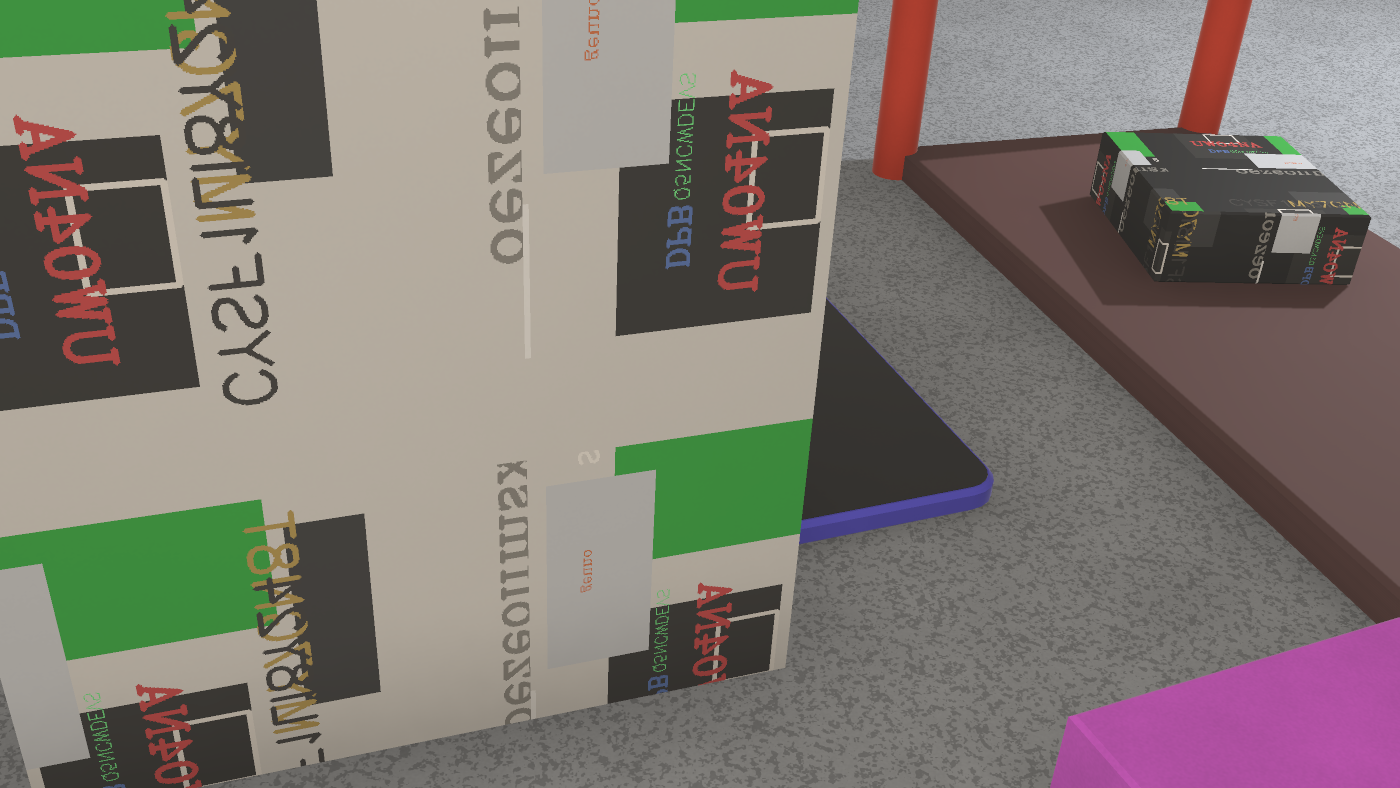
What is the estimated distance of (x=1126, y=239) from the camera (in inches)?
21.16

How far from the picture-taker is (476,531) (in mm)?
290

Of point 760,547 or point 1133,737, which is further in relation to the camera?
point 760,547

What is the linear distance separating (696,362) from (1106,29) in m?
0.625

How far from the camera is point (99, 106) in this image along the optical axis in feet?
0.730

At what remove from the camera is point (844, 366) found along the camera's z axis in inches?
17.88

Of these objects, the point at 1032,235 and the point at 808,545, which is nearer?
the point at 808,545

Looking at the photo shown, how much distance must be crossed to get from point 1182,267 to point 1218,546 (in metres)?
0.148

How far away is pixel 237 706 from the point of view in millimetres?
293

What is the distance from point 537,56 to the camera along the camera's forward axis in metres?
0.242

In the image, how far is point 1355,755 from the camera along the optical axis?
27.6cm

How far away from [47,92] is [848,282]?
1.128 ft

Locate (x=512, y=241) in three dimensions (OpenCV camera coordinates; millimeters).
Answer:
(-35, -28, 259)

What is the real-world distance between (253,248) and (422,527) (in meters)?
0.071

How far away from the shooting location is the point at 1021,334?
0.496 metres

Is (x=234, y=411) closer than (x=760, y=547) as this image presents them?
Yes

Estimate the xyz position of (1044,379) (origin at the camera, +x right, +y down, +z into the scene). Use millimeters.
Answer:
(116, -5, 470)

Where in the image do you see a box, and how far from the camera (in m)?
[1227, 209], 0.501 m
